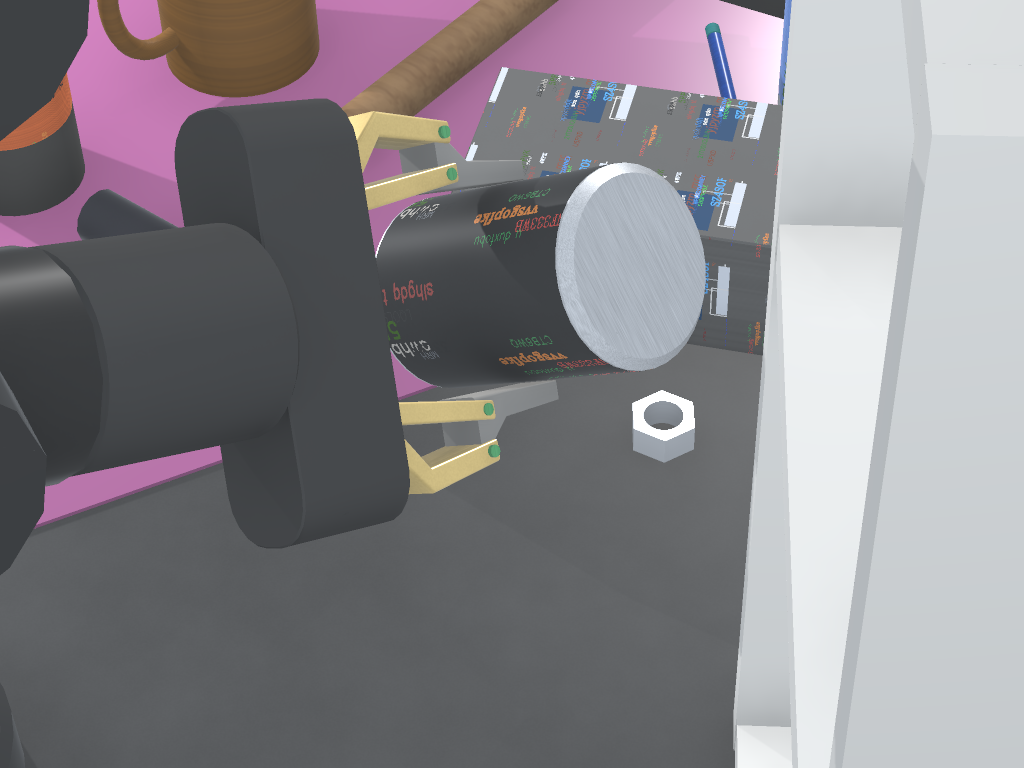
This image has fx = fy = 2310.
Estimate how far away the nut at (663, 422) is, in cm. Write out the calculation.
Actual span ~ 3.1 cm
Edge pixels: (663, 391), (663, 461)
Apparent span = 461 - 391 = 70 px
Distance = focal length * actual span / apparent span = 2310 * 3.1 / 70 = 102.3 cm
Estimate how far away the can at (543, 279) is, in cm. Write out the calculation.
Actual span ~ 7.3 cm
Edge pixels: (527, 179), (559, 378)
Apparent span = sqrt((559 - 527)**2 + (378 - 179)**2) = 202 px
Distance = focal length * actual span / apparent span = 2310 * 7.3 / 202 = 83.5 cm
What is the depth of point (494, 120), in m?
1.027
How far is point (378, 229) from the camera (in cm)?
107.6
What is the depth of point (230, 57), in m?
1.128
